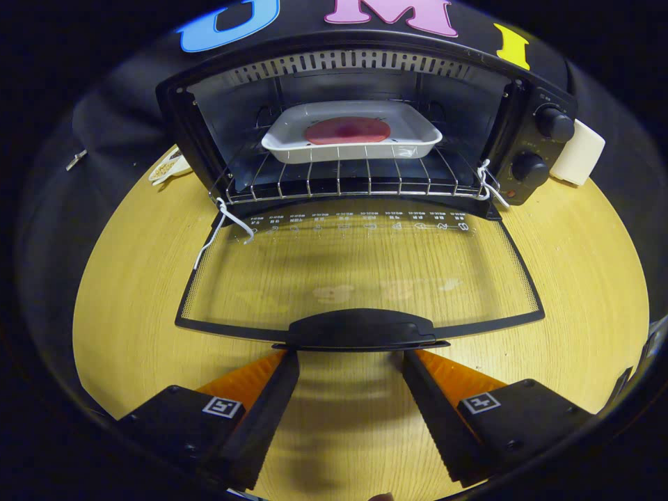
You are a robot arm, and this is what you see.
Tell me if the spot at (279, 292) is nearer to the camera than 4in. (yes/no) No
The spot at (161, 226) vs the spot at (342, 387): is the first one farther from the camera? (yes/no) Yes
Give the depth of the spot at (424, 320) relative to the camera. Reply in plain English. Close to 5.7in.
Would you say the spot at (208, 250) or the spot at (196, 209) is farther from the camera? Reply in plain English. The spot at (196, 209) is the more distant one.
